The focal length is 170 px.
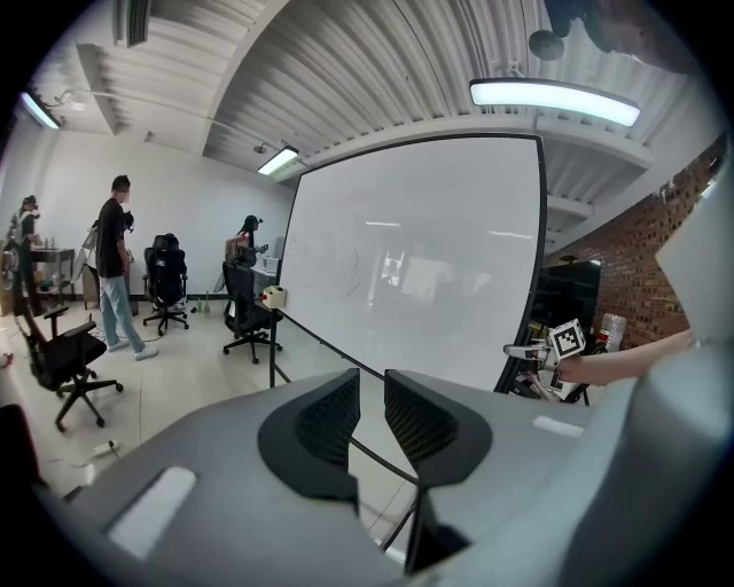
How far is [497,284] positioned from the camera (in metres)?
0.404

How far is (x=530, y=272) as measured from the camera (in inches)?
13.87

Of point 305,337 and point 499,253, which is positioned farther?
point 305,337

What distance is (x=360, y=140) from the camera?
1.838 meters

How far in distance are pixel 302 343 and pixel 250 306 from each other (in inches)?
38.10

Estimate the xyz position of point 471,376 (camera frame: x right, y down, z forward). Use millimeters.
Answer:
(295, 259, 423)

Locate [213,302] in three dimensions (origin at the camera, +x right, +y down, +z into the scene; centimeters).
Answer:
(-301.4, 29.3, 268.3)

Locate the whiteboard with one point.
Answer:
[424, 265]

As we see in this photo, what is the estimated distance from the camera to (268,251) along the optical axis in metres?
3.468

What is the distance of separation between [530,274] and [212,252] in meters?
4.050

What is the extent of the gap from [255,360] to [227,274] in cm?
91.5

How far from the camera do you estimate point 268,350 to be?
182.8 cm

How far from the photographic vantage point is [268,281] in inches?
128.39

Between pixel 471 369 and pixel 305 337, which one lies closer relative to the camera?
pixel 471 369

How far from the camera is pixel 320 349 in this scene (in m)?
2.166

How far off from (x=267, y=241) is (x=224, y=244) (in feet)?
3.037

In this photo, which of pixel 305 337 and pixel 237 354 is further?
pixel 305 337

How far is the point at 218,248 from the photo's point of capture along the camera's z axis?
8.605 feet
